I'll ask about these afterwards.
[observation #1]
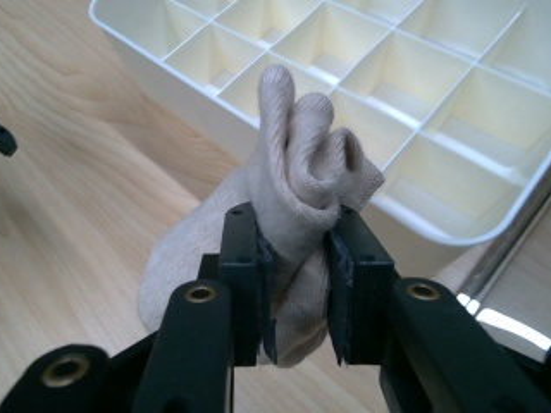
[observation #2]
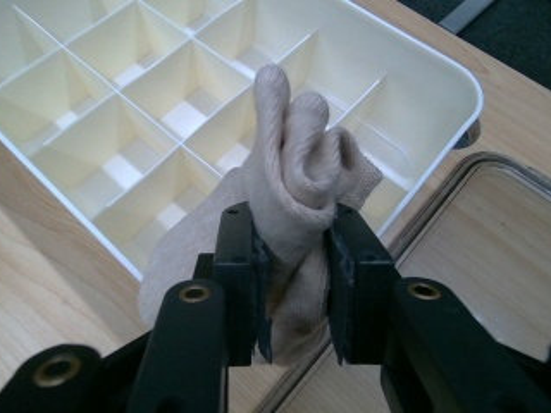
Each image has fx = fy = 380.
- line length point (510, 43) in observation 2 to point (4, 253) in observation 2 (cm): 140.9
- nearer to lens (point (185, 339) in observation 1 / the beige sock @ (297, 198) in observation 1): point (185, 339) in observation 1
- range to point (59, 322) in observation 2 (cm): 21.5
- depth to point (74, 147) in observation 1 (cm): 29.8
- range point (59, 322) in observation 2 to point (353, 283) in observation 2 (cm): 21.0
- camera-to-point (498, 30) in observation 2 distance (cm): 120.1
